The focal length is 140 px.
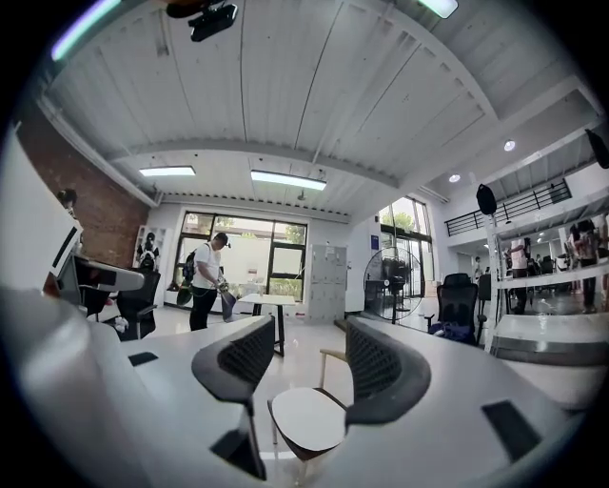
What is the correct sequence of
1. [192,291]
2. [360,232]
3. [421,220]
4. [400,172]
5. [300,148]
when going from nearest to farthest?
[192,291] → [300,148] → [400,172] → [360,232] → [421,220]

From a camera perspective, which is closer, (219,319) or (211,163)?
(211,163)

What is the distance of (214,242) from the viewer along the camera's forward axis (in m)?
2.115

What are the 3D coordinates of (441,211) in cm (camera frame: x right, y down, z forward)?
(739.9, -192.8, 635.8)

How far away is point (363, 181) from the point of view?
2.722 meters

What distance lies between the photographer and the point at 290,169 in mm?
2508

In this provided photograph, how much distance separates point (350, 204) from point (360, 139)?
6.644ft

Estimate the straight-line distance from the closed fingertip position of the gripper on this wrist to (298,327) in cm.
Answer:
337.3

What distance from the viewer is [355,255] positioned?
4.358 metres

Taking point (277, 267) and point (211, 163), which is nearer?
point (211, 163)

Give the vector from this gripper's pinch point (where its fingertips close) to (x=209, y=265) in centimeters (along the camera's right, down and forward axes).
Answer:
(-148.3, 24.8, 179.1)

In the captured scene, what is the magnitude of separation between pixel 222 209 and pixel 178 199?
1.366m

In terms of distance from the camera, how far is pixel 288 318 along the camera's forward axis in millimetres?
3142

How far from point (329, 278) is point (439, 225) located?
7039 mm

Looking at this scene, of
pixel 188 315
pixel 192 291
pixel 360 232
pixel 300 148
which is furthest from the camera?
pixel 360 232

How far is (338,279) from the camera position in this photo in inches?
139.54

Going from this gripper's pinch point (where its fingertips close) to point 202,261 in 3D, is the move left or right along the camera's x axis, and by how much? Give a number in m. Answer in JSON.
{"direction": "left", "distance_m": 1.543}

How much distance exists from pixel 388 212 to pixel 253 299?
593.0 cm

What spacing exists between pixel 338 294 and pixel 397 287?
216.7cm

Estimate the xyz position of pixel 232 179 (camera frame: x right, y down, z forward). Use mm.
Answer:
(-1679, -1432, 2777)

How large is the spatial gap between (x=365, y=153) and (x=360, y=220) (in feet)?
7.170

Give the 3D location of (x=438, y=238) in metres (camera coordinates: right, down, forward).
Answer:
(6.409, -0.328, 5.800)

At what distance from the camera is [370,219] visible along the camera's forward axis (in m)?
4.802

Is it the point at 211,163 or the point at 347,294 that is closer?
the point at 211,163

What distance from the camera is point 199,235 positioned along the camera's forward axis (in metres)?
3.528

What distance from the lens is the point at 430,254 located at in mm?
5893

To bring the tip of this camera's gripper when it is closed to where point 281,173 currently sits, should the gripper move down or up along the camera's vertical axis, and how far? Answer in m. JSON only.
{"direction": "up", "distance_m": 1.187}
